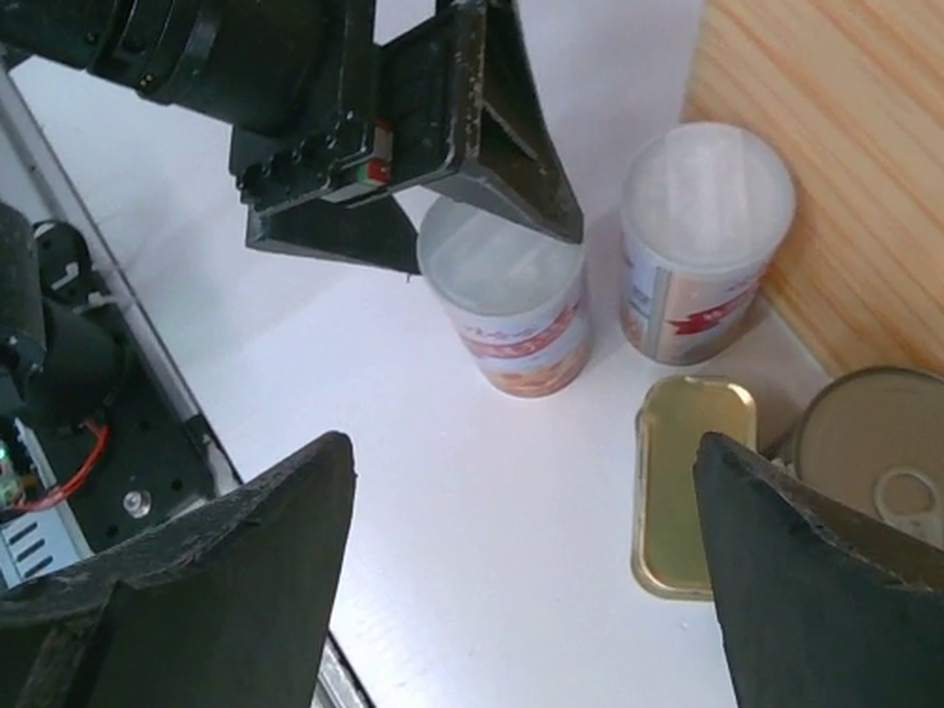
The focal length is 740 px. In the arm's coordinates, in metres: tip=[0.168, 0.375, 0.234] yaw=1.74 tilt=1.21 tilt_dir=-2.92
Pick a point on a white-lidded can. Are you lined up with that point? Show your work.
White-lidded can: at (710, 196)
Going straight down, the gripper lands at: (576, 538)
Offset right in the image ≈ 0.059 m
Offset up in the image ≈ 0.118 m
Image right, in the arm's axes = (cos(yaw), sin(yaw)) = (cos(1.74), sin(1.74)) = (-0.168, 0.986)
Image up, in the arm's axes = (-sin(yaw), cos(yaw)) = (-0.986, -0.168)
Move = offset right * image right + offset up * image up = 0.059 * (-0.168, 0.986) + 0.118 * (-0.986, -0.168) = (-0.126, 0.038) m
Goal = tip + move = (0.168, 0.375) + (-0.126, 0.038) = (0.042, 0.413) m
Distance to move = sqrt((-0.126)^2 + 0.038^2) = 0.132 m
Lined up (within 0.02 m)? 0.132 >= 0.02, so no
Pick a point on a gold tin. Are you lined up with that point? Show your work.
Gold tin: at (685, 408)
Going straight down, the gripper lands at: (576, 538)
Offset right in the image ≈ 0.053 m
Offset up in the image ≈ 0.053 m
Image right, in the arm's axes = (cos(yaw), sin(yaw)) = (cos(1.74), sin(1.74)) = (-0.168, 0.986)
Image up, in the arm's axes = (-sin(yaw), cos(yaw)) = (-0.986, -0.168)
Move = offset right * image right + offset up * image up = 0.053 * (-0.168, 0.986) + 0.053 * (-0.986, -0.168) = (-0.061, 0.043) m
Goal = tip + move = (0.168, 0.375) + (-0.061, 0.043) = (0.107, 0.418) m
Distance to move = sqrt((-0.061)^2 + 0.043^2) = 0.075 m
Lined up (within 0.02 m)? 0.075 >= 0.02, so no
